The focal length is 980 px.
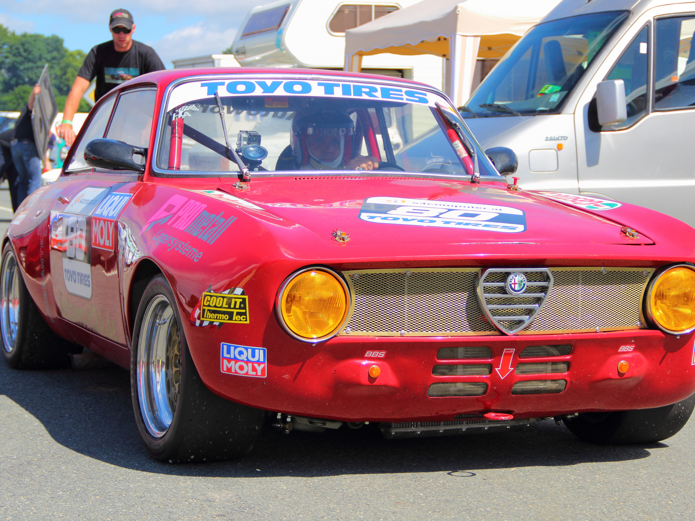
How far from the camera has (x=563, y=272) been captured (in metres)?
3.14

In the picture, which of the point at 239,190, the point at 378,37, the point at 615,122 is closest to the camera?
the point at 239,190

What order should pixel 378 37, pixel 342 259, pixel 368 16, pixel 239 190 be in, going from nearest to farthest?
1. pixel 342 259
2. pixel 239 190
3. pixel 378 37
4. pixel 368 16

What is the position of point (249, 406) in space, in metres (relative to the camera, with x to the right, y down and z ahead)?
(-0.32, 0.48, 3.20)

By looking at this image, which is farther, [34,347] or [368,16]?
[368,16]

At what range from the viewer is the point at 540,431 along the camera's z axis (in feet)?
13.0

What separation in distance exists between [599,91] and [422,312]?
174 inches

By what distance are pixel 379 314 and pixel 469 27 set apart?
336 inches

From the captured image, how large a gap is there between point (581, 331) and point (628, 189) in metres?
4.27

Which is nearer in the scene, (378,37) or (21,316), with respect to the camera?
(21,316)

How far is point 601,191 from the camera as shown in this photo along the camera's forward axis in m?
7.11

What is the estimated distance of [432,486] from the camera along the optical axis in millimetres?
3168

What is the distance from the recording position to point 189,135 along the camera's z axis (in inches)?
162

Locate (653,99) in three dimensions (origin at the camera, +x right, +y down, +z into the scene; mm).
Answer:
(2258, -1192, 7196)

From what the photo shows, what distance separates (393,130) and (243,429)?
1.82 meters

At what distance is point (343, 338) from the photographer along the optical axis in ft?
9.64

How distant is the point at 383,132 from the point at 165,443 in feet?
6.15

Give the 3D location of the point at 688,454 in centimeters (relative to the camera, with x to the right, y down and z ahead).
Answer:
(127, 73, 364)

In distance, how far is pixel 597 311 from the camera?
125 inches

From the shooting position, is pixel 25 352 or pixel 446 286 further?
pixel 25 352

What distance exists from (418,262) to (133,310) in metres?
1.30

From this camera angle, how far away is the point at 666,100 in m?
7.22

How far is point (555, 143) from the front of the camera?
7079 millimetres
